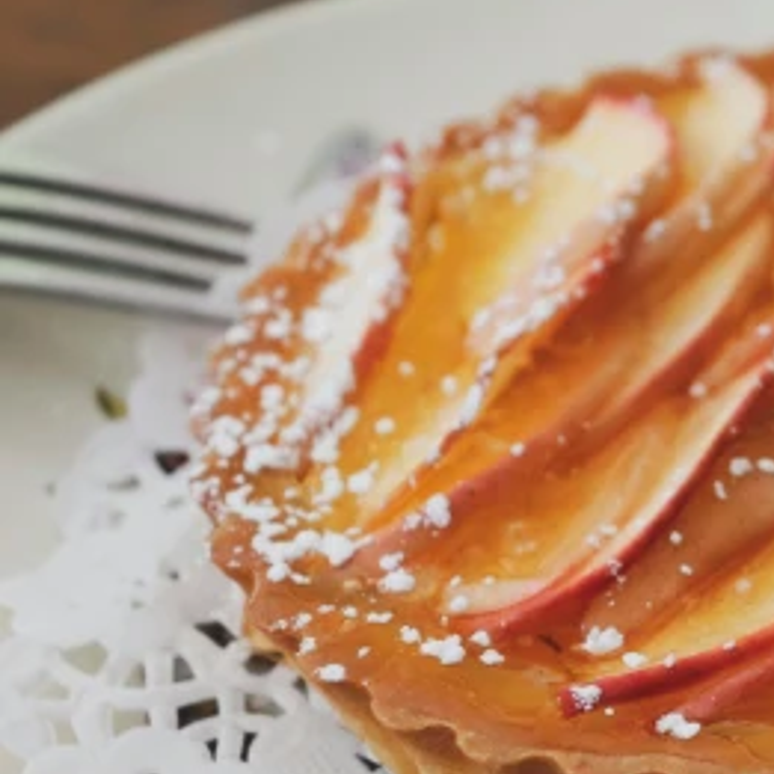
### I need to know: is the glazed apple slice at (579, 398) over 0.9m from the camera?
Nope

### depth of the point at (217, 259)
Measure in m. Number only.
0.393

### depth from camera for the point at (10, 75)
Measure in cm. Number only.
43.8

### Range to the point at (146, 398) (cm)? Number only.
37.9

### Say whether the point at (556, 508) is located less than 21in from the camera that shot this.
Yep

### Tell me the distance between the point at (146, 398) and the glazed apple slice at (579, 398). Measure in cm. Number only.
5.0

